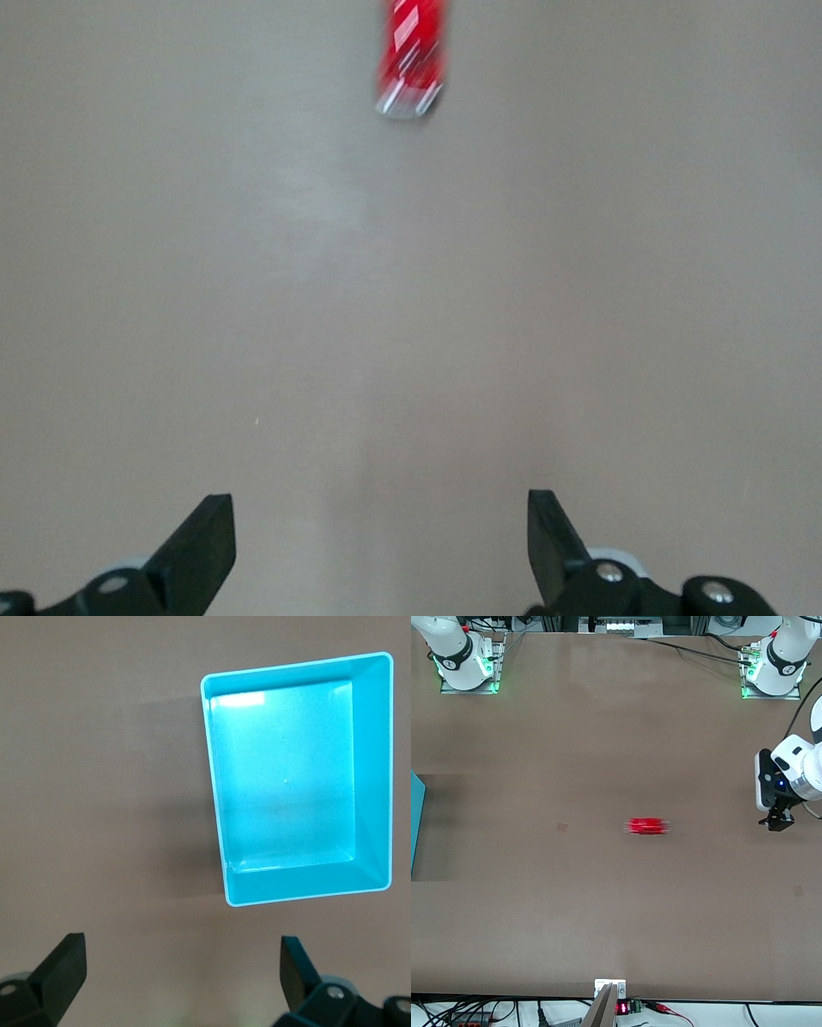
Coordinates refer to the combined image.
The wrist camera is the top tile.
Question: Is the red beetle toy seen at column 413, row 60 less than 20 in from where the fingers end?
Answer: Yep

